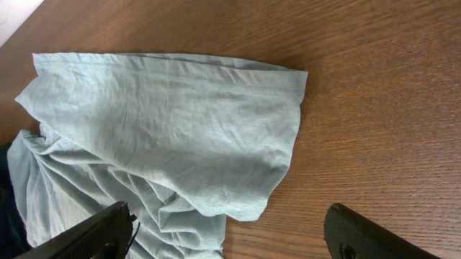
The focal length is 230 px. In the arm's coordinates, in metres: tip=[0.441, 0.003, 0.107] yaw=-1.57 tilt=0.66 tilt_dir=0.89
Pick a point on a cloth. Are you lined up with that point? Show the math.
Cloth: pixel (168, 126)
Going straight down, the gripper lands at: (301, 166)
Error right in the picture ≈ -0.152 m
Error up in the picture ≈ 0.032 m
Picture right, in the arm's axes = (cos(yaw), sin(yaw)) = (cos(-1.57), sin(-1.57)) = (0.001, -1.000)
Picture up, in the arm's axes = (-sin(yaw), cos(yaw)) = (1.000, 0.001)
Move = error right × picture right + error up × picture up = -0.152 × (0.001, -1.000) + 0.032 × (1.000, 0.001) = (0.032, 0.152) m
Target = tip + move = (0.441, 0.003) + (0.032, 0.152) = (0.473, 0.155) m
Distance to move = √(0.032² + 0.152²) = 0.155 m
Lined up (within 0.02 m)? 0.155 ≥ 0.02, so no
